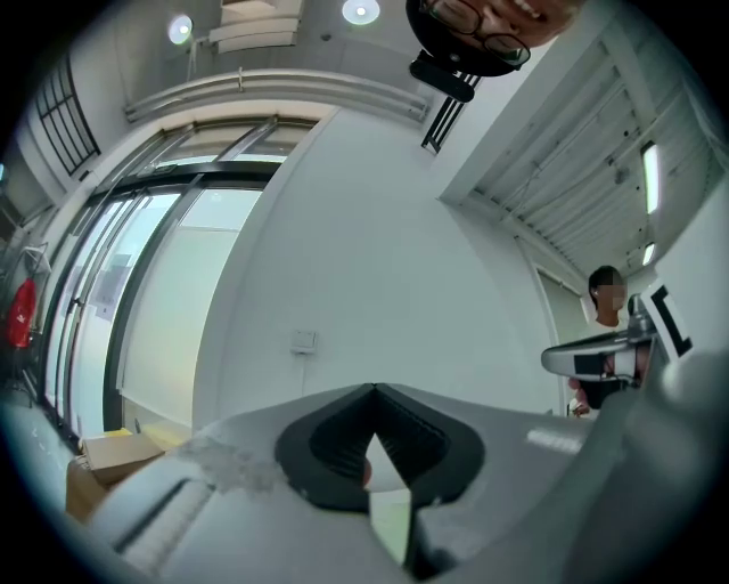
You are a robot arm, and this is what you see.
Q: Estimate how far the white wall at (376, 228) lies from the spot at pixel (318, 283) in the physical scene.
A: about 443 mm
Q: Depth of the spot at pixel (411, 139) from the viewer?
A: about 1757 mm
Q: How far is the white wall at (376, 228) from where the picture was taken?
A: about 880 mm
